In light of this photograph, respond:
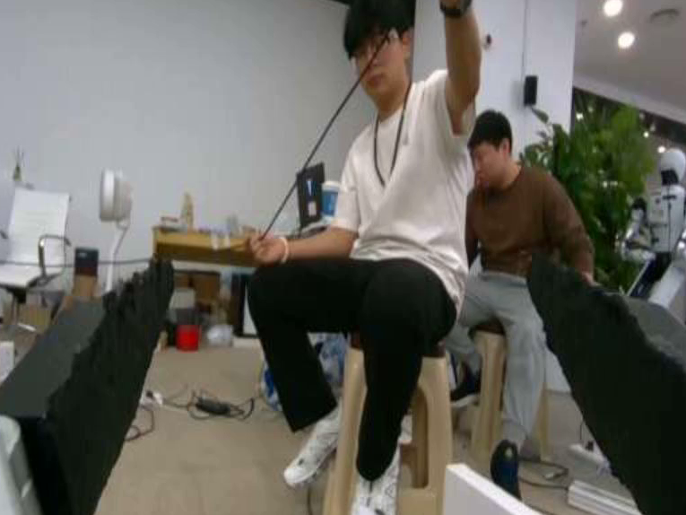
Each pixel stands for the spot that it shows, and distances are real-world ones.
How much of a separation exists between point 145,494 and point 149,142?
12.297ft

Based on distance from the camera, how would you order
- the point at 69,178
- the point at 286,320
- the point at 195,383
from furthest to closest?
1. the point at 69,178
2. the point at 195,383
3. the point at 286,320

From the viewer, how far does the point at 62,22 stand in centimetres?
419.0

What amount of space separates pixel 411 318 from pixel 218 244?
3.188 meters

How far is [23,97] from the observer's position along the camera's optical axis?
405.6 centimetres

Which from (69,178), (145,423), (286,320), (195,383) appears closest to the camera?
(286,320)

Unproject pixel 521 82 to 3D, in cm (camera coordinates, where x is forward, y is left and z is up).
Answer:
(384.6, -151.5, 112.1)

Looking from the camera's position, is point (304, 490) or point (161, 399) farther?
point (161, 399)

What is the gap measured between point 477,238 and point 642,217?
2273mm

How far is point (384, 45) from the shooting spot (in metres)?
1.315

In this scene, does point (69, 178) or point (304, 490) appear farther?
point (69, 178)

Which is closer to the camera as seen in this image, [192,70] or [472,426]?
[472,426]

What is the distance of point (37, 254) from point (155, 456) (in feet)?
6.986

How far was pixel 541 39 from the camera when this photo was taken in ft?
12.814

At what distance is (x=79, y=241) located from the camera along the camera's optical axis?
13.668 ft

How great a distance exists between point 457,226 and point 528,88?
3018 mm

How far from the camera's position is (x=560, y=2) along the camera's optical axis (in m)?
4.051

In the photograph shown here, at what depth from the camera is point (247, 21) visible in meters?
4.943

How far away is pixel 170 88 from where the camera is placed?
459.6 cm

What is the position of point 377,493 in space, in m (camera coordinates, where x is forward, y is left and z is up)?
(1.071, -0.084, -0.434)

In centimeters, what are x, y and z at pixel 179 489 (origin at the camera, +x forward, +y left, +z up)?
(140.7, 54.1, -57.7)

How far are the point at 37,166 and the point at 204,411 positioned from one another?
10.614 feet

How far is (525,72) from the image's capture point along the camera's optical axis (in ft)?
12.699
